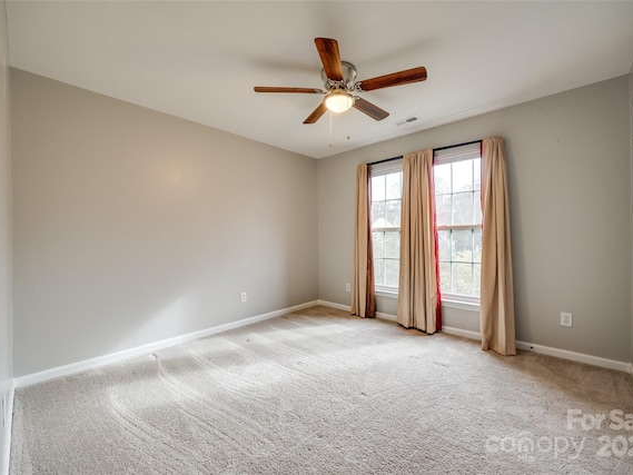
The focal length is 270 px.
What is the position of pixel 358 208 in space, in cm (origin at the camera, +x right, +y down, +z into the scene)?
(63, -42, 398)

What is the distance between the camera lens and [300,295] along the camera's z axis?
14.5ft

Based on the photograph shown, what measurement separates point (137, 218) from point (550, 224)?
4039mm

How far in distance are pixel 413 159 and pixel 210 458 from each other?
134 inches

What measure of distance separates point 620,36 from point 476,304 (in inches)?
96.5

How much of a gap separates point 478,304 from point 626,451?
1609 mm

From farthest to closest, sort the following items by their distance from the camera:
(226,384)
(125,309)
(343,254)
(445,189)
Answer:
(343,254) → (445,189) → (125,309) → (226,384)

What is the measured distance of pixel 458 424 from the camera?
1671 mm

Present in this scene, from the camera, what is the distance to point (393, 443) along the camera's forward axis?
1543mm

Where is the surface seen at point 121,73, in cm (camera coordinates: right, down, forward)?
(-159, -135, 232)

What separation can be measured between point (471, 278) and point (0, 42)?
405cm

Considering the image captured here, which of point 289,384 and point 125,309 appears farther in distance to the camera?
point 125,309

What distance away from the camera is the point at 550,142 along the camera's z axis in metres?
2.54

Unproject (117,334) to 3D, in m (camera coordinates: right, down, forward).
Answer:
(-1.87, 0.92, 2.67)

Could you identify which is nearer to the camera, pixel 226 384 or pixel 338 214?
pixel 226 384

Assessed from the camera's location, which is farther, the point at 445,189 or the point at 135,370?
the point at 445,189

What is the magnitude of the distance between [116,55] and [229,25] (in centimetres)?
98

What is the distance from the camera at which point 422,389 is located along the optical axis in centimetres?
206

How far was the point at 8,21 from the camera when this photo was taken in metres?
1.76

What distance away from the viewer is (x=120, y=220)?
2713 mm

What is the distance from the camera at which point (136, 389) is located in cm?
217

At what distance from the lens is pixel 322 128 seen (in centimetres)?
336

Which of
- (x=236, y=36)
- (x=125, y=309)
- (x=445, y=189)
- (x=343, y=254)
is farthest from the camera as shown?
(x=343, y=254)
